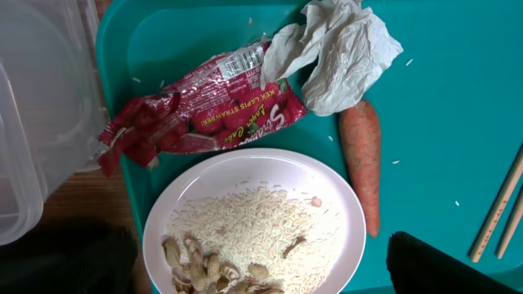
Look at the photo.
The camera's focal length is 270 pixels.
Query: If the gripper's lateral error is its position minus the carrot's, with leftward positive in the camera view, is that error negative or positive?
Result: positive
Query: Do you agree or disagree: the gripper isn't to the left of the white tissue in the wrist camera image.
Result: disagree
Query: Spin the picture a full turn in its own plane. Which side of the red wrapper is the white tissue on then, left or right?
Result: right
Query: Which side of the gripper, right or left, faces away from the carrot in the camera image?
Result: left
